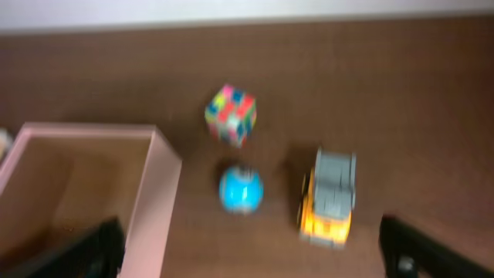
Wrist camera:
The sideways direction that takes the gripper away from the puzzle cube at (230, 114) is right.
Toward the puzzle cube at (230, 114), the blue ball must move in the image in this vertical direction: up.
